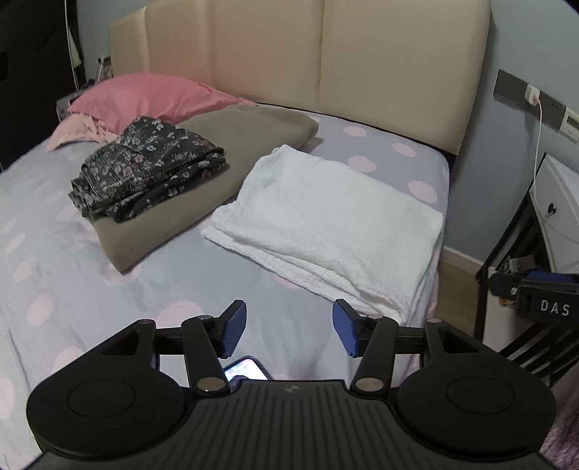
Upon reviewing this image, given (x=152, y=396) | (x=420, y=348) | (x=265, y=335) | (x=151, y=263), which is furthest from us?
(x=151, y=263)

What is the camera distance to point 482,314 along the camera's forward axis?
0.77m

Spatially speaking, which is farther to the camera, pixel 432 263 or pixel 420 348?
pixel 432 263

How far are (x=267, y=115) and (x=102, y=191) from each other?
41.7cm

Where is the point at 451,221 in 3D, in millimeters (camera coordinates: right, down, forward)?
(608, -82, 895)

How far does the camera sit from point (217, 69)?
86.6 centimetres

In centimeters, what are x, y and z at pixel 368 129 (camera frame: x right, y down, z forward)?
(22.9, -34.0, 73.8)

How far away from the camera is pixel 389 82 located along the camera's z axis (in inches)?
24.94

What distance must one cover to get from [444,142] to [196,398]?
0.84 m

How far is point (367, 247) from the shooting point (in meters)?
0.35

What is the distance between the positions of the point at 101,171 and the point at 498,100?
101.7 cm

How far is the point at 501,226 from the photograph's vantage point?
784 mm

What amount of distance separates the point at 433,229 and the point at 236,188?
336 millimetres

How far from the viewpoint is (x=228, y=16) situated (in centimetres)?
68.7

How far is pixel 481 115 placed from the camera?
0.60 meters

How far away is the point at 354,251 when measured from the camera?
335mm

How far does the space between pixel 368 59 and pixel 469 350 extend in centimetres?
79.6

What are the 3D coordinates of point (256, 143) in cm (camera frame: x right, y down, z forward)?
(-7.1, -19.8, 51.2)

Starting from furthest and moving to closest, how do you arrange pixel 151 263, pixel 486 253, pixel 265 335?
pixel 486 253 > pixel 151 263 > pixel 265 335

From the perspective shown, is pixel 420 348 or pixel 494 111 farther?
pixel 494 111

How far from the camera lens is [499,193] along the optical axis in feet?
2.36

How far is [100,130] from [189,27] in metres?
0.54

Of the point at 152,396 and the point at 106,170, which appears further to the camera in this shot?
the point at 106,170
